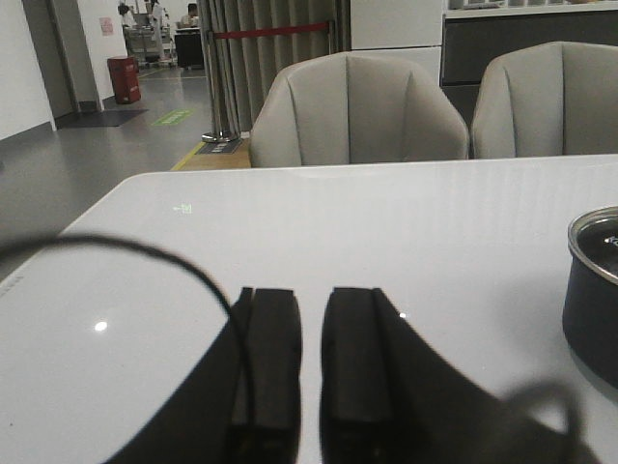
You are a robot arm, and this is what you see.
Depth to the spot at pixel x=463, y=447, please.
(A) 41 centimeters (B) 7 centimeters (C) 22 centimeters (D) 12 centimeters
B
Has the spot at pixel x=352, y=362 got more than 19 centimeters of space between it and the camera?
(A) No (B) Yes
A
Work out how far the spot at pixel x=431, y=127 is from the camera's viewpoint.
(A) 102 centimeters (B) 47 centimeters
A
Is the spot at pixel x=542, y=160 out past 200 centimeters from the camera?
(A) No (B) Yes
A
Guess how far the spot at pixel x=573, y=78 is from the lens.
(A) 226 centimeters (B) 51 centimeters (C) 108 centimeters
C
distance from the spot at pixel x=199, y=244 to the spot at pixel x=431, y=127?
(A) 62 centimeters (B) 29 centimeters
A
